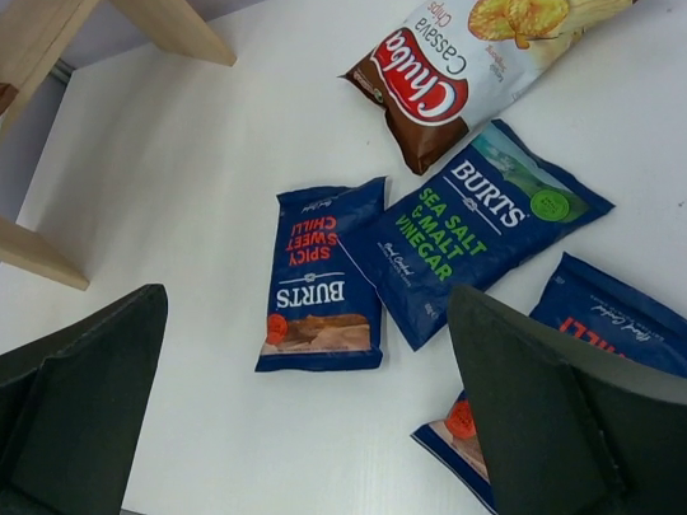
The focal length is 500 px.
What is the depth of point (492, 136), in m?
0.462
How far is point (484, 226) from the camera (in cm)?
42.1
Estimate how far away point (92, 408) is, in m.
0.100
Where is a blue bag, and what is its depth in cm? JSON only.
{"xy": [323, 323], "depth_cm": 46.7}
